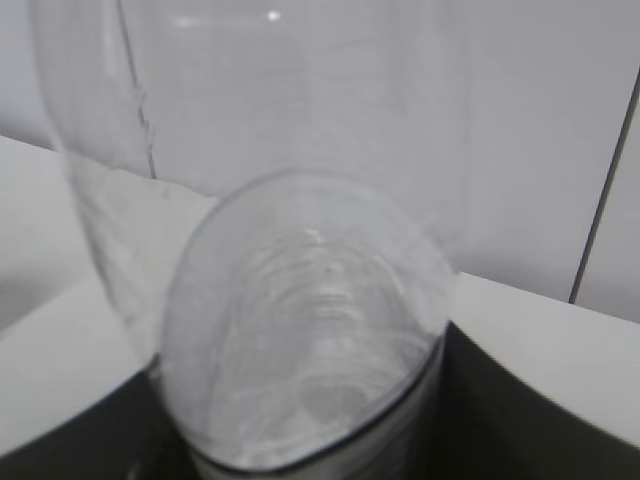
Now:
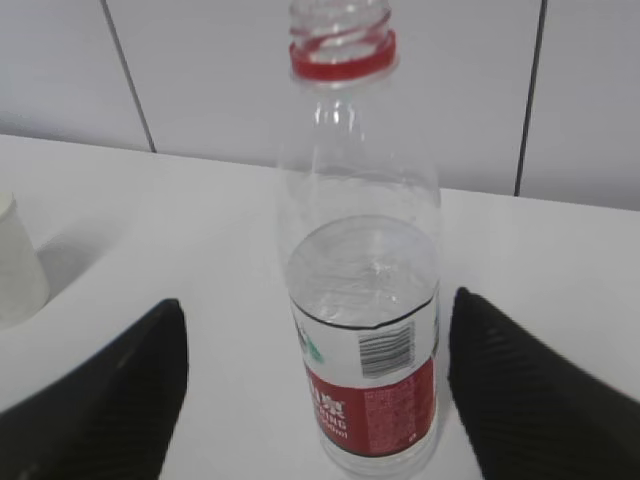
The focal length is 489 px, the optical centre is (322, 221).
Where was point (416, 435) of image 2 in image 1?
out of view
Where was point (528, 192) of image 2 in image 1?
[587, 299]
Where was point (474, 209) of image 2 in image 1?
[517, 312]
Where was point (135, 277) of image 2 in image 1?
[82, 334]
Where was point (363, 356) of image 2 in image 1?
out of view
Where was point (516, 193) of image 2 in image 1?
[571, 300]
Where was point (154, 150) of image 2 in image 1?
[154, 176]
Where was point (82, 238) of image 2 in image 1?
[39, 271]
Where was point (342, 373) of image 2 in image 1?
out of view
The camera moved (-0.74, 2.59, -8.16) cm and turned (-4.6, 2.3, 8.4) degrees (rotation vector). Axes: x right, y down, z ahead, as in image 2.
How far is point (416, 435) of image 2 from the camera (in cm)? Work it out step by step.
Same point in image 1: out of view, so can't triangulate
Estimated depth ~ 23.5 cm
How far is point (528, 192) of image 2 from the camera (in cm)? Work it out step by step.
Same point in image 1: (587, 299)
Lens distortion: small
Corrected for the turn = (587, 299) rotated by (4.6, -2.3, -8.4) degrees = (566, 221)
Parallax in x = 566 - 528 = 38 px
Pixels from centre = 566 - 322 = 244 px
Depth = (focal length * move right - pixels from centre * move ahead) / parallax = (489 * (-0.74) - 244 * (-8.16)) / 38 = (-361.86 - (-1991.04)) / 38 = 1629.18 / 38 = 42.9 cm
